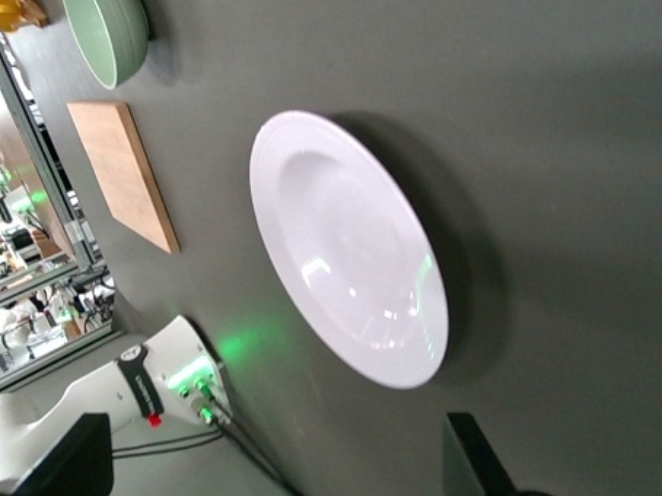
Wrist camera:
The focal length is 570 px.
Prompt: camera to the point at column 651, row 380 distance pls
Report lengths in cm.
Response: Close to 28.6 centimetres.

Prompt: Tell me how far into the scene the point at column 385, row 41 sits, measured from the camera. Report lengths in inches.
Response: Roughly 13.0 inches from the viewpoint.

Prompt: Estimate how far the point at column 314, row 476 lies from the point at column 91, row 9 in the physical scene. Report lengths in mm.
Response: approx 668 millimetres

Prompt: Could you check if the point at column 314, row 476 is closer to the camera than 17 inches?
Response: No

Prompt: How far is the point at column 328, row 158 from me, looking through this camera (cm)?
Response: Maybe 39.5 centimetres.

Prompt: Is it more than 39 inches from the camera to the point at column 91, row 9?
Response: No

